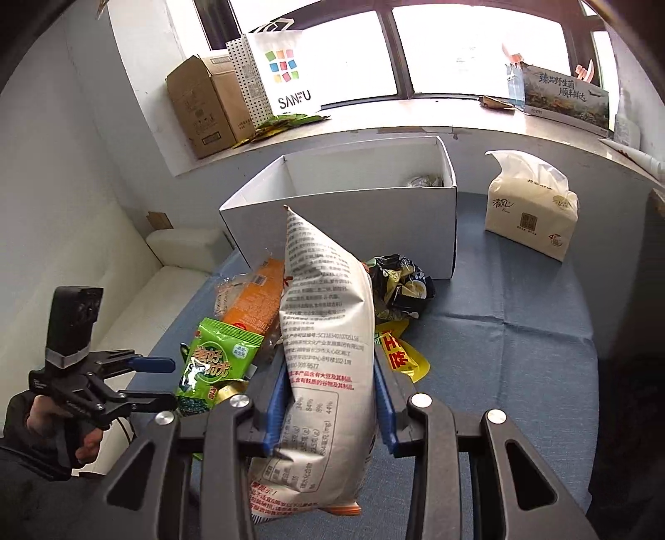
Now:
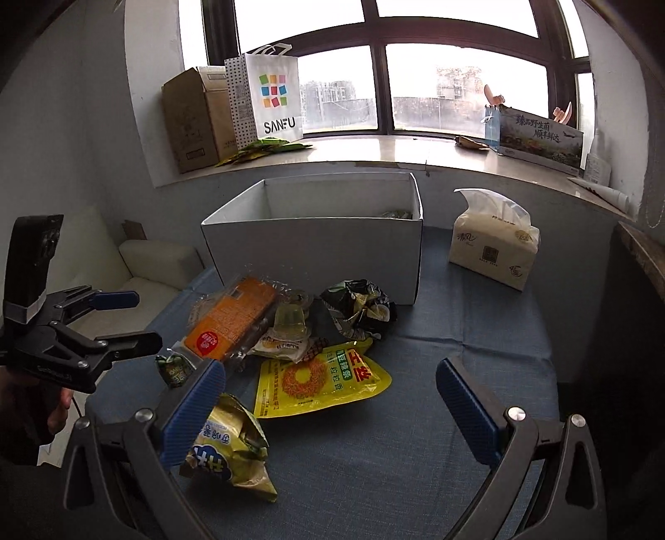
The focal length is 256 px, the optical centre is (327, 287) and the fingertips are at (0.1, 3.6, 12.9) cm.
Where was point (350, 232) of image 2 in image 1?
[379, 203]
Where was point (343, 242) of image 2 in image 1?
[372, 214]
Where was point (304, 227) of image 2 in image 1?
[329, 202]
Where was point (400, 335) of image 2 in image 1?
[438, 313]
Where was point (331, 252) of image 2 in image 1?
[359, 226]
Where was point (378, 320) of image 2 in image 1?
[414, 298]
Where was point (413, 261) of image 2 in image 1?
[449, 231]
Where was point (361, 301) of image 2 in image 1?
[394, 278]
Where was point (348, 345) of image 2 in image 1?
[383, 327]
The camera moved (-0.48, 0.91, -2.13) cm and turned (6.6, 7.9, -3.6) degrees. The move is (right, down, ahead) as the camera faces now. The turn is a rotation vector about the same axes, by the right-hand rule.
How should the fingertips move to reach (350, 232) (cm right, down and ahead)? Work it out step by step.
Match in image 1: (379, 203)
Lens distortion: small
Corrected for the turn = (379, 203) rotated by (-6.6, -7.9, 3.6) degrees = (346, 238)
Shift in y = 238 - 232 = 6 px, too small to triangulate
Estimated depth ≈ 27.4 cm
Right of the camera = (x - centre x) × depth / focal length = (350 - 327) × 27.4 / 256 = 2.5 cm
Down from the camera = (y - centre y) × depth / focal length = (232 - 287) × 27.4 / 256 = -5.9 cm
Offset = (right, down, depth) - fingertips = (2.5, -5.9, 27.4) - (0.1, 3.6, 12.9) = (2.4, -9.5, 14.5) cm
Between the fingers? no
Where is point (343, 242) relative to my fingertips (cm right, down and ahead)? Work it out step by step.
Match in image 1: (372, 214)
Lens distortion: small
Corrected for the turn = (372, 214) rotated by (-6.6, -7.9, 3.6) degrees = (339, 248)
Shift in y = 248 - 242 = 6 px, too small to triangulate
Estimated depth ≈ 28.4 cm
Right of the camera = (x - centre x) × depth / focal length = (343 - 327) × 28.4 / 256 = 1.8 cm
Down from the camera = (y - centre y) × depth / focal length = (242 - 287) × 28.4 / 256 = -5.0 cm
Offset = (right, down, depth) - fingertips = (1.8, -5.0, 28.4) - (0.1, 3.6, 12.9) = (1.7, -8.6, 15.5) cm
Between the fingers? no
